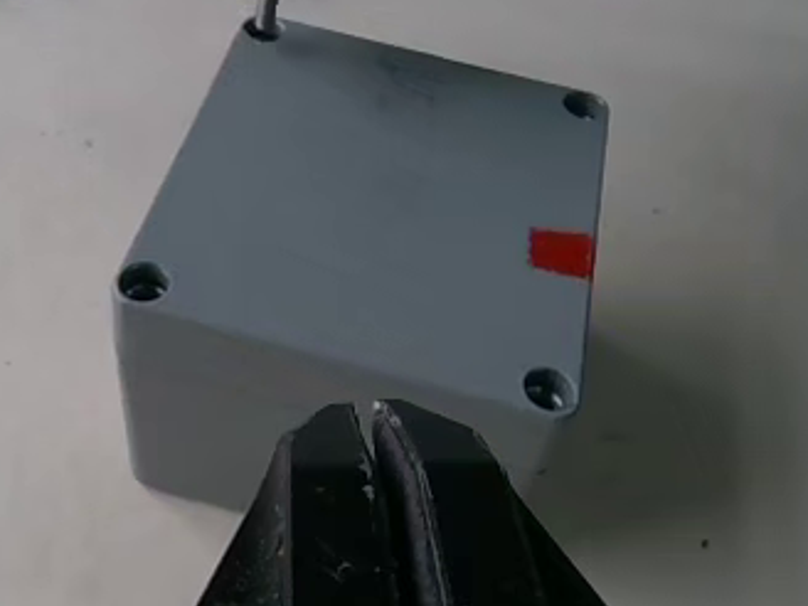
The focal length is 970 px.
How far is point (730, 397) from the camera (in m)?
0.213
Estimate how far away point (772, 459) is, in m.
0.205
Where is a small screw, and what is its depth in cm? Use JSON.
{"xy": [262, 11], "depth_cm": 17.9}
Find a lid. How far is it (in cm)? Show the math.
Pixel: (373, 200)
Endpoints: (173, 165), (589, 269)
Apparent span = sqrt((589 - 173)**2 + (269 - 165)**2) = 429 px
Actual span ~ 6.9 cm
Distance from the camera = focal length * actual span / apparent span = 970 * 6.9 / 429 = 15.6 cm
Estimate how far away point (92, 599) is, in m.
0.176
